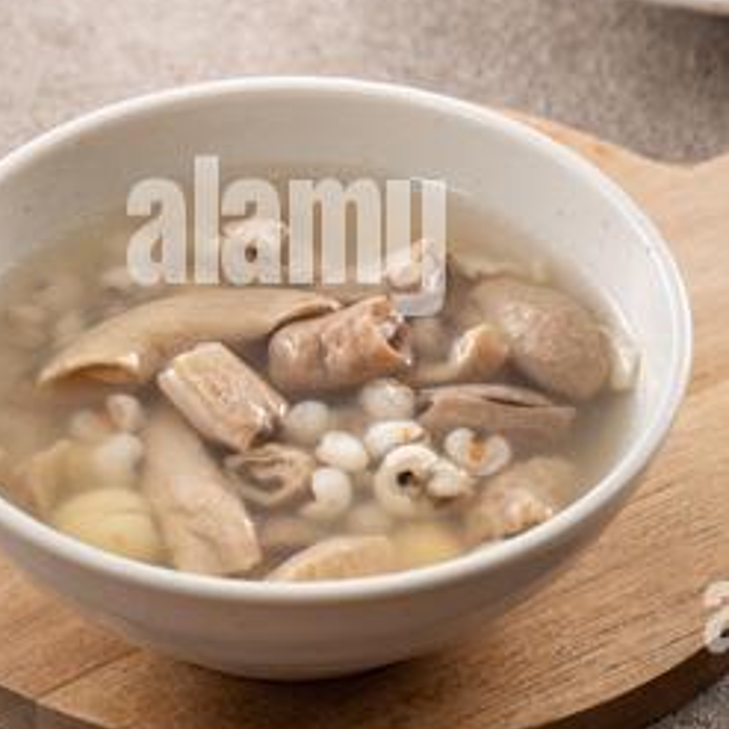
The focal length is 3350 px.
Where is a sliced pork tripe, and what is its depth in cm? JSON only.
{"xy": [178, 329], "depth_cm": 69.8}
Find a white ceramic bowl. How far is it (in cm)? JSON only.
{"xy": [293, 140], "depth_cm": 73.9}
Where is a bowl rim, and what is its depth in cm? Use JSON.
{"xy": [281, 588], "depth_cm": 61.5}
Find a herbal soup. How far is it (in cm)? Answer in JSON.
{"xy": [293, 402], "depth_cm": 68.9}
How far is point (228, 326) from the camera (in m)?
0.702
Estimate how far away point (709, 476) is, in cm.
71.5
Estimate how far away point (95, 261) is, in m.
0.725
